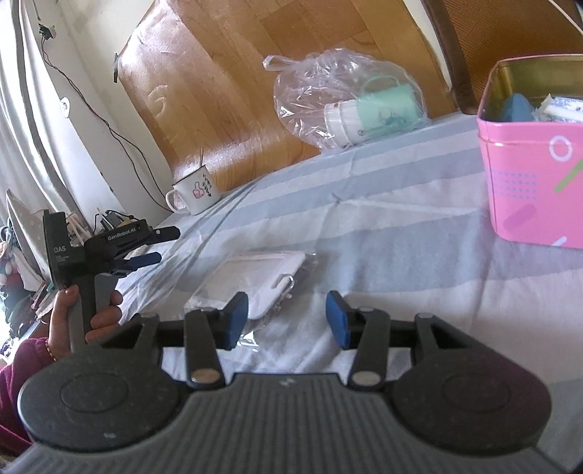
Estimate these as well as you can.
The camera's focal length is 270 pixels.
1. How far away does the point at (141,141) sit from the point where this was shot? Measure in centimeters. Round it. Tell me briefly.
Maybe 75 centimetres.
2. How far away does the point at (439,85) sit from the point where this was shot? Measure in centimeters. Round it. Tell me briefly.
Maybe 38 centimetres.
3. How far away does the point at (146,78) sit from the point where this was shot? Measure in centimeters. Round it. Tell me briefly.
Maybe 59 centimetres.
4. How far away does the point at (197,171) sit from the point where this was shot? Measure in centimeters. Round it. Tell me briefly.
Maybe 54 centimetres.
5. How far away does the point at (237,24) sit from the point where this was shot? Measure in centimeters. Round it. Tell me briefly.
Maybe 43 centimetres.
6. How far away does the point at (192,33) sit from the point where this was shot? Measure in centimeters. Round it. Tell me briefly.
Maybe 46 centimetres.
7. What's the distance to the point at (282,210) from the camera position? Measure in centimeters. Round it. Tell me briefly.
Somewhere near 33 centimetres.
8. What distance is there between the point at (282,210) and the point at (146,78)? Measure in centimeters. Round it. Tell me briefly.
It's about 61 centimetres.
